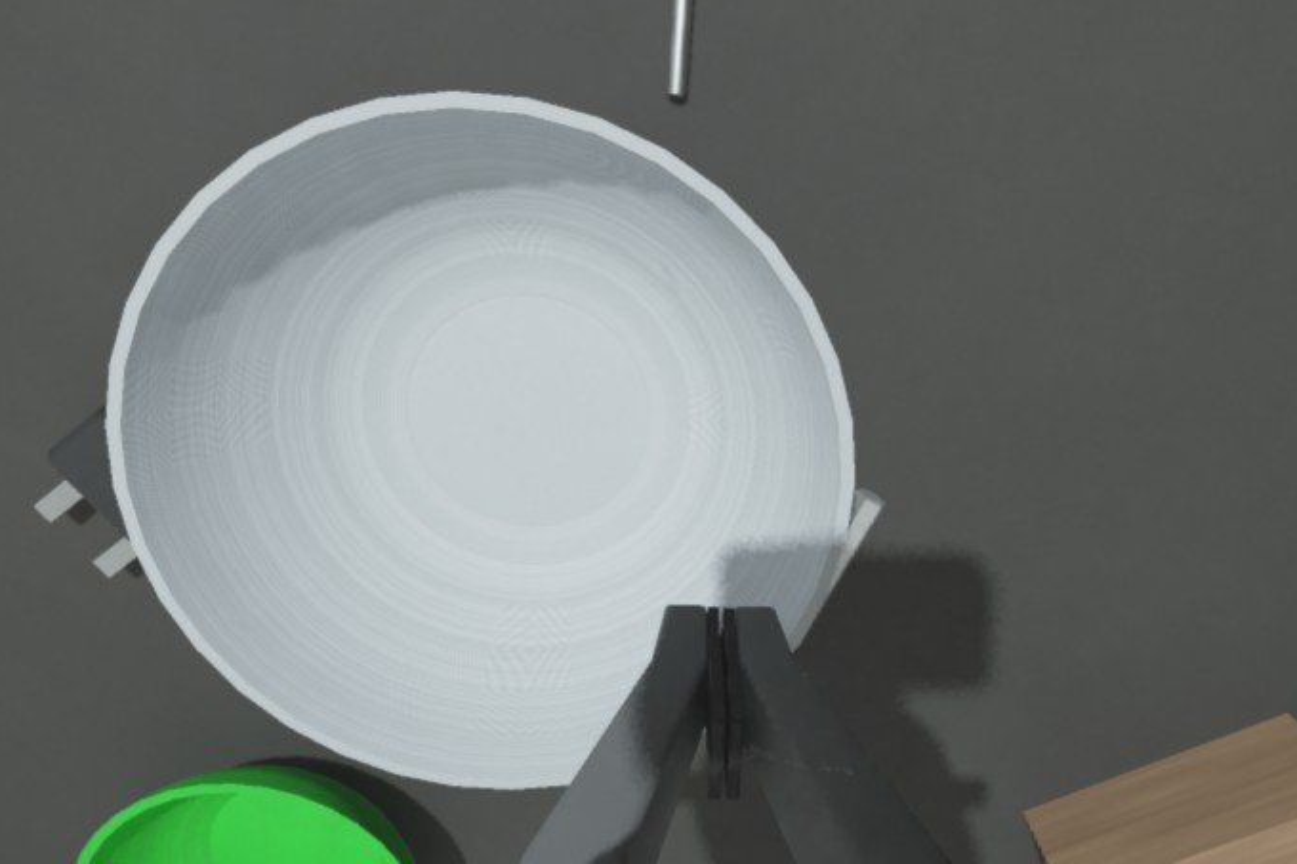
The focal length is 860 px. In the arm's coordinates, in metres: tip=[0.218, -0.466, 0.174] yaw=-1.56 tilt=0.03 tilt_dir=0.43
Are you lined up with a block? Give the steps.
Block: at (1221, 807)
Spot straight below the gripper: (711, 480)
Error right in the image ≈ 0.161 m
Error up in the image ≈ -0.096 m
Image right, in the arm's axes = (cos(yaw), sin(yaw)) = (cos(-1.56), sin(-1.56)) = (0.011, -1.000)
Image up, in the arm's axes = (-sin(yaw), cos(yaw)) = (1.000, 0.011)
Move = error right * image right + error up * image up = 0.161 * (0.011, -1.000) + (-0.096) * (1.000, 0.011) = (-0.094, -0.162) m
Goal = tip + move = (0.218, -0.466) + (-0.094, -0.162) = (0.124, -0.628) m
Distance to move = sqrt((-0.094)^2 + (-0.162)^2) = 0.187 m
Lined up (within 0.02 m)? 0.187 >= 0.02, so no
